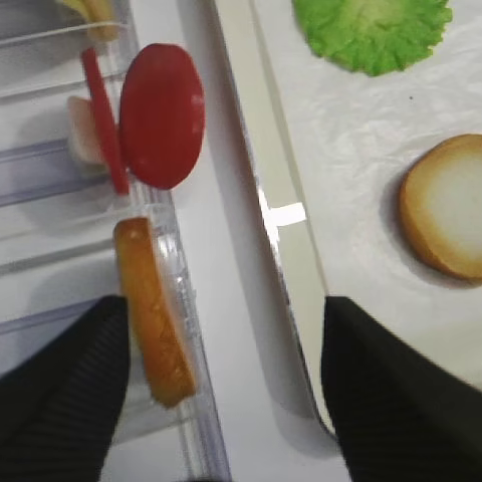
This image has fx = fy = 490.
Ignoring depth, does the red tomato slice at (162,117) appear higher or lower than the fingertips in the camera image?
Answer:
higher
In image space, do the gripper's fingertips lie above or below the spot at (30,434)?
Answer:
above
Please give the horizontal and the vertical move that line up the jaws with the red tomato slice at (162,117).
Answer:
0.035 m to the left, 0.021 m up
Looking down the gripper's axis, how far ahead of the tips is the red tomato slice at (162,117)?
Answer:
around 0.176 m
